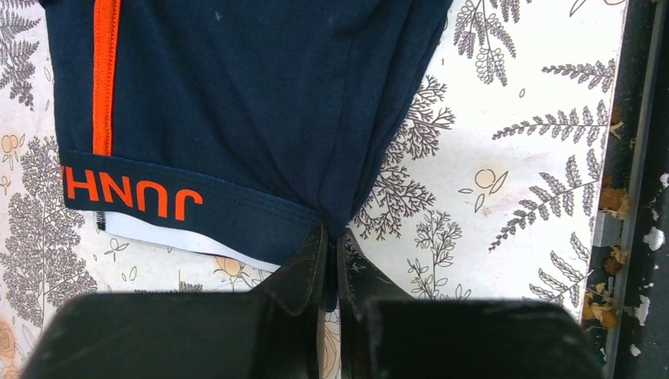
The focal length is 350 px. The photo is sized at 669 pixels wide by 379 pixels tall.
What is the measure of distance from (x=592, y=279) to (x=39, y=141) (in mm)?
300

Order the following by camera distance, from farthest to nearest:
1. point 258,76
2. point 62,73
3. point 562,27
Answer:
point 62,73 → point 258,76 → point 562,27

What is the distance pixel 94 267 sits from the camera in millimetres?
212

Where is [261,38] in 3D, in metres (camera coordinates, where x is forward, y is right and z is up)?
(0.144, -0.030, 0.062)

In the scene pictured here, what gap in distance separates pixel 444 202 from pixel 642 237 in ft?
0.223

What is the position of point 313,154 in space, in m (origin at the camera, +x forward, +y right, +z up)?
(0.144, -0.009, 0.014)

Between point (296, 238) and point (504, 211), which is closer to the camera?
point (504, 211)

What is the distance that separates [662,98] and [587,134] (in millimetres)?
24

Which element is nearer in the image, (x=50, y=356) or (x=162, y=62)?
(x=50, y=356)

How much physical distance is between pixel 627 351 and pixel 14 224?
34.0 centimetres

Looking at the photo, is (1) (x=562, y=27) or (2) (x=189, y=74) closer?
(1) (x=562, y=27)

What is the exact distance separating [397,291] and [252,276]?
0.357 feet

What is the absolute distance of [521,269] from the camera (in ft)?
0.436

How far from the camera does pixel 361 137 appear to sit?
0.453 ft

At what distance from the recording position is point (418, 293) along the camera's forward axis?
0.484 ft

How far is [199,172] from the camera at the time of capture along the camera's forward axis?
162 mm

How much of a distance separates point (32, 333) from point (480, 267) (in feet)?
0.961

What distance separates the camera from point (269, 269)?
0.555 ft

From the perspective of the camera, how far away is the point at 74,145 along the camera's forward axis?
6.77 inches

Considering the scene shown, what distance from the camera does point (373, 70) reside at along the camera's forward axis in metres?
0.134

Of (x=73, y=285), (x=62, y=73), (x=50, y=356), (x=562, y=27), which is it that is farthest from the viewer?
(x=73, y=285)

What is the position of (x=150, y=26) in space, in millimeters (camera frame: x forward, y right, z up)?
(154, -81, 72)

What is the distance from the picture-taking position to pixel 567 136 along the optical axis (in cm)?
12.3
